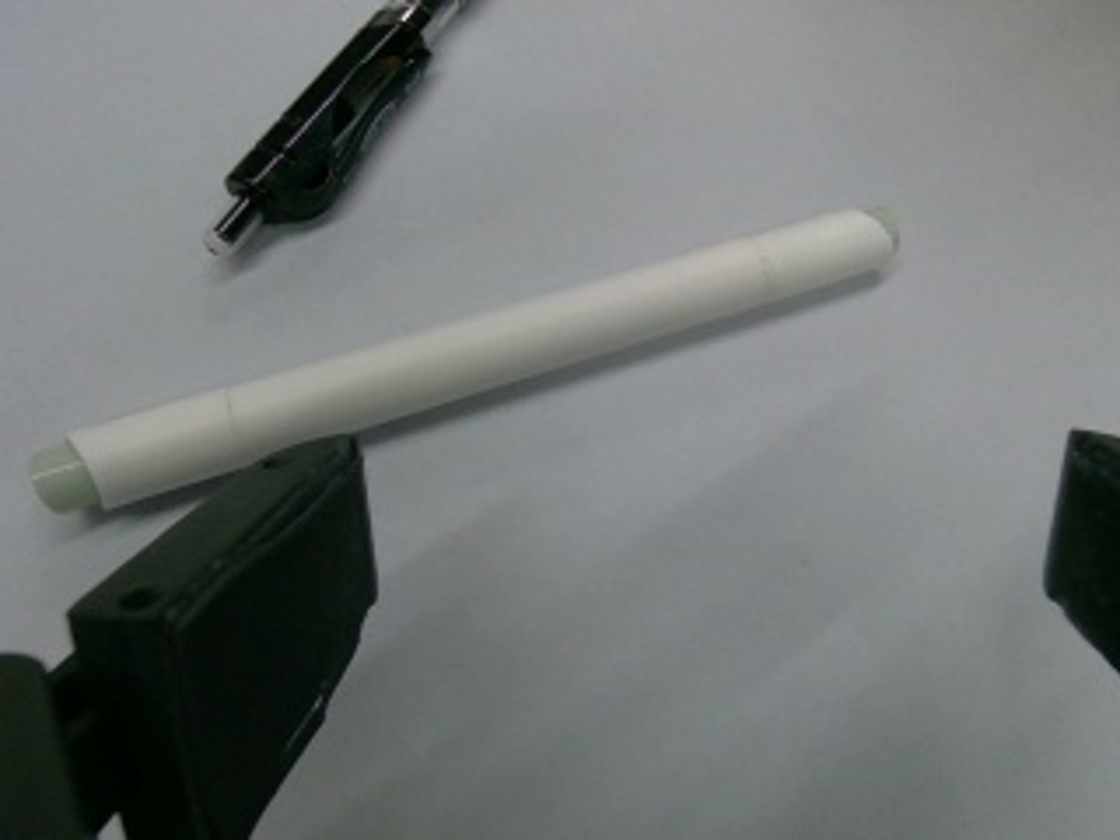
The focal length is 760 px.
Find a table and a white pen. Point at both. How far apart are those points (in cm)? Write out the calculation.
Table: at (971, 225), depth ≈ 15.7 cm
White pen: at (467, 358), depth ≈ 12.6 cm
Gap in the image plane ≈ 10.3 cm
Depth gap = 15.7 − 12.6 = 3.1 cm
Distance = √(gap in the image plane² + depth gap²) = √(10.3² + 3.1²) = 10.8 cm
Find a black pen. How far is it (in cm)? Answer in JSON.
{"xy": [323, 120], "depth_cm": 14.1}
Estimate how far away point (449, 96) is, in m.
0.16
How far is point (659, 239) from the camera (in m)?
0.15
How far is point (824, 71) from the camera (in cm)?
17.2
